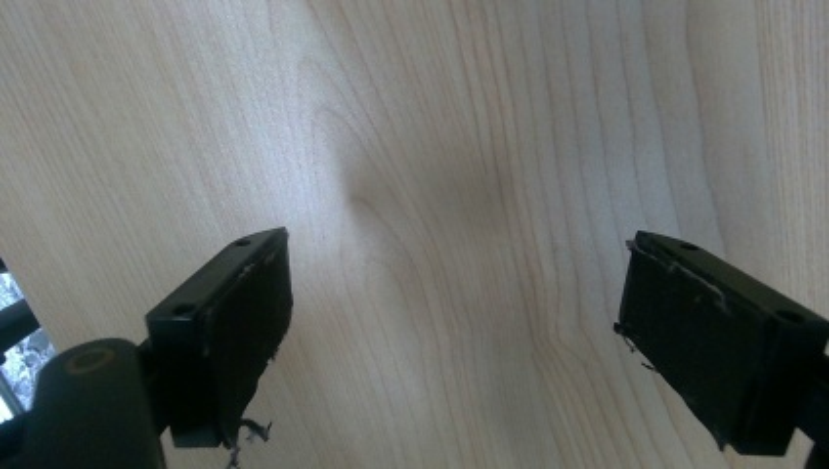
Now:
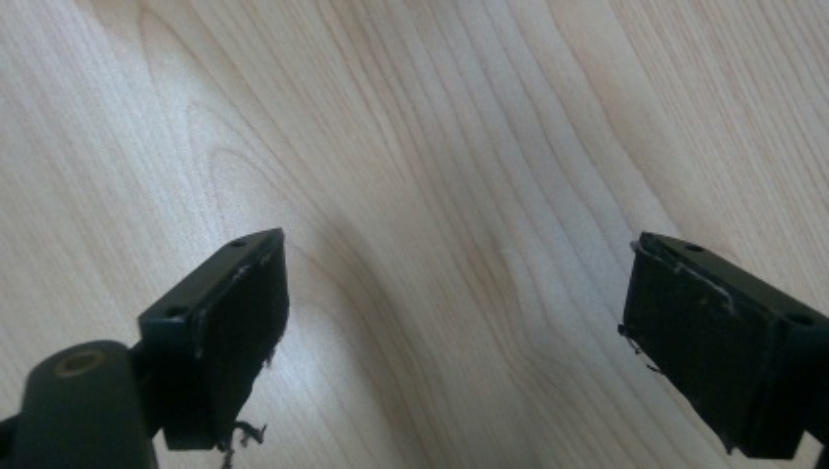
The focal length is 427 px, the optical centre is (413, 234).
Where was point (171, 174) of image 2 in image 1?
[276, 124]
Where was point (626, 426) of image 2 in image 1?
[618, 418]
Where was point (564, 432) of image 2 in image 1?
[563, 409]
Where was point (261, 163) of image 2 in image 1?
[358, 129]
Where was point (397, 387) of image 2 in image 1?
[436, 343]
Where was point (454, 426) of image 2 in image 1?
[474, 383]
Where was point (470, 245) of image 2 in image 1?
[530, 244]
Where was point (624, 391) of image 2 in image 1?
[626, 392]
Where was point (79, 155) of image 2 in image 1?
[199, 89]
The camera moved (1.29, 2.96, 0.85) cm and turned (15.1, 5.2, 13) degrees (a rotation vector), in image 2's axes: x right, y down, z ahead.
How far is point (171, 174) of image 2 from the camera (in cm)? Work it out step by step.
Same point in image 1: (276, 124)
Lens distortion: small
Corrected for the turn = (276, 124) rotated by (-15.1, -5.2, -13) degrees = (227, 274)
Disparity in y = 274 − 174 = 100 px
Pixels from centre = 274 − 234 = 40 px
Depth = (focal length × move down − pixels from centre × move ahead) ÷ disparity = (427 × 2.96 − 40 × 0.85) ÷ 100 = (1263.92 − 34) ÷ 100 = 1229.92 ÷ 100 = 12.3 cm
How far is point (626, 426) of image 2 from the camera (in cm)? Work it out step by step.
Same point in image 1: (618, 418)
Lens distortion: small
Corrected for the turn = (618, 418) rotated by (-15.1, -5.2, -13) degrees = (651, 502)
Disparity in y = 502 − 426 = 76 px
Pixels from centre = 502 − 234 = 268 px
Depth = (focal length × move down − pixels from centre × move ahead) ÷ disparity = (427 × 2.96 − 268 × 0.85) ÷ 76 = (1263.92 − 227.8) ÷ 76 = 1036.12 ÷ 76 = 13.6 cm
